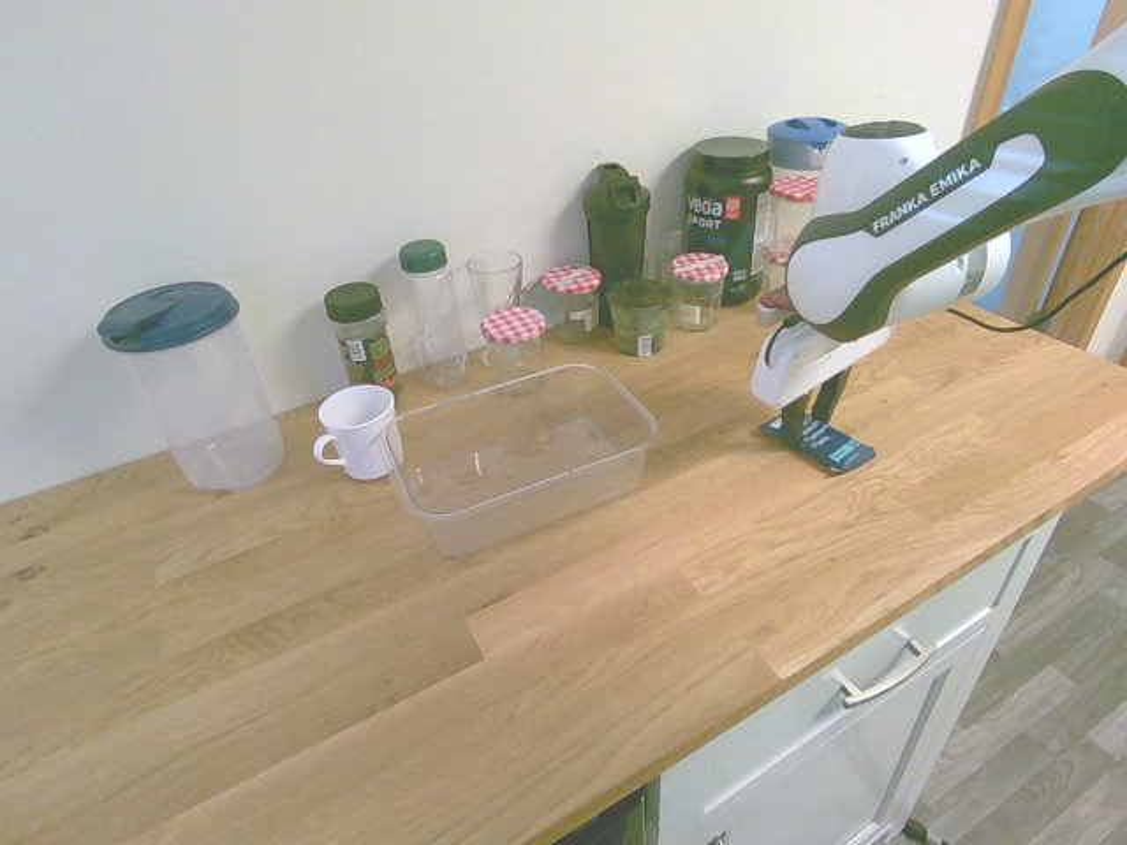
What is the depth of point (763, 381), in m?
0.678
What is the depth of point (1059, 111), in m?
0.363
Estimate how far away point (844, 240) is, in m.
0.496
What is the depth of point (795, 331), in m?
0.658
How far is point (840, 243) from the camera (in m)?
0.498
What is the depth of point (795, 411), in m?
0.743
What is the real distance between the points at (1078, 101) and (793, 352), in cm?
31.4
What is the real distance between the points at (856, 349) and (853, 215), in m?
0.266
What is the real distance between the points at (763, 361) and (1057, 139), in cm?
32.5
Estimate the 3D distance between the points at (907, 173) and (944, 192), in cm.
14.5
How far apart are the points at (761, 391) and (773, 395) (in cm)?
1.5
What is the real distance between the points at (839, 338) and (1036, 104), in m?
0.200
